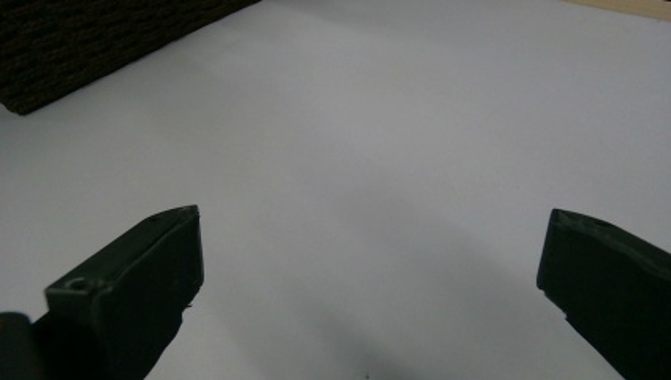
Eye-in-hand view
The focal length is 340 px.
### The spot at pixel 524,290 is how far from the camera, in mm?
163 mm.

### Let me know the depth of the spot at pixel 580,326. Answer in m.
0.08 m.

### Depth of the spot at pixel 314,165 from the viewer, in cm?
23 cm.

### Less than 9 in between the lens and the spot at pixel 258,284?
Yes.

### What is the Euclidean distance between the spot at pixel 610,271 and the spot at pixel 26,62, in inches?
16 in.

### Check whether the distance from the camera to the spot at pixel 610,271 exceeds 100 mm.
No.

